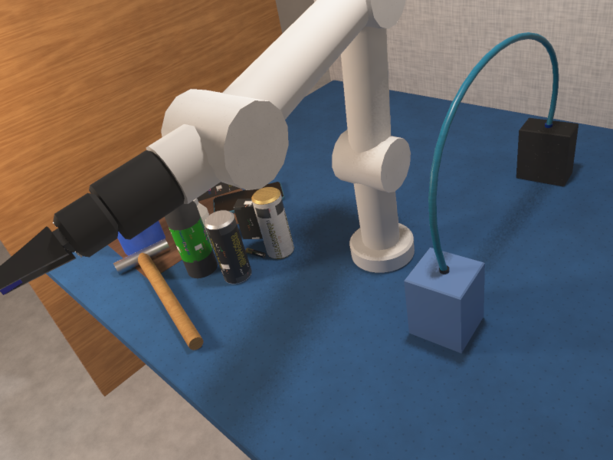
farther from viewpoint the can near <228, 246> vs the spot at pixel <533, 110>: spot at pixel <533, 110>
range to the spot at pixel <438, 117> (cm): 135.3
the spot at pixel <70, 193> distance from lens (cm): 142.2
sensor-to-bottle near <191, 241> distance (cm): 95.9
